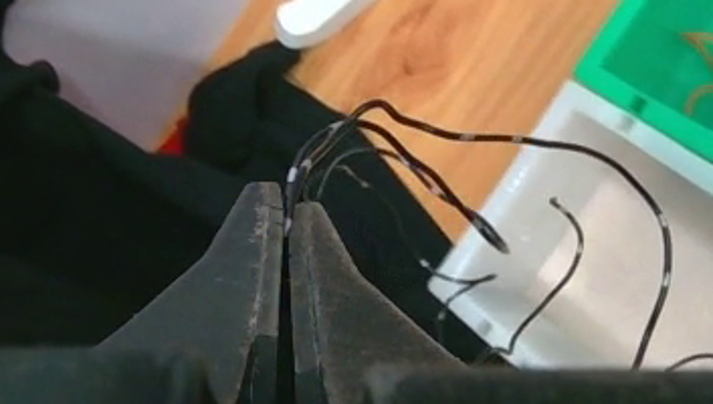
**am i right that the surface at (59, 312) is further from camera than the surface at (259, 162)
True or false?**
false

**am i right that the surface at (602, 114) is further from camera than the surface at (516, 285)
True or false?**
false

**am i right that the surface at (306, 17) is further from camera than the surface at (564, 21)
True or false?**
true

**What's the distance from my viewpoint to the surface at (35, 223)? Use a full sentence.**
From the look of it, the surface at (35, 223) is 462 millimeters from the camera.

**Distance of the surface at (35, 223) relative to the surface at (59, 312)? Use a full sentence.**
A string stretched from the surface at (59, 312) to the surface at (35, 223) would measure 58 millimeters.

**Estimate how far the surface at (516, 285) lies from the surface at (306, 17) in the physical scene. Use a full sentence.**
The distance from the surface at (306, 17) to the surface at (516, 285) is 226 millimeters.

